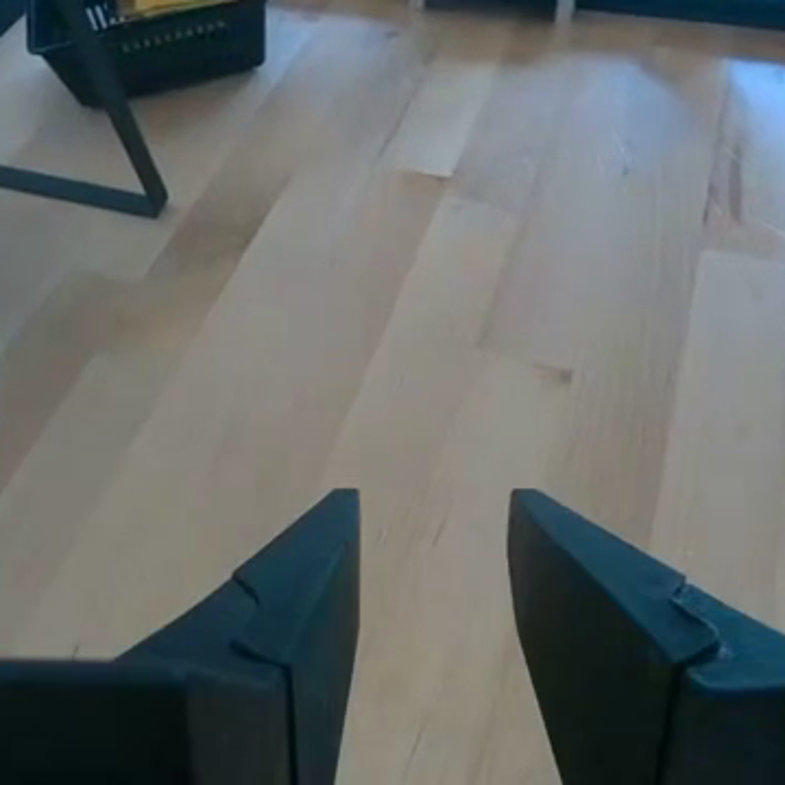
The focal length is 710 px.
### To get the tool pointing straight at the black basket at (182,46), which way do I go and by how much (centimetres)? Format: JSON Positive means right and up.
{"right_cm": -13.1, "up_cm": 11.5}

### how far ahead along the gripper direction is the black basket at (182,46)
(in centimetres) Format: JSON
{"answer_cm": 40.8}

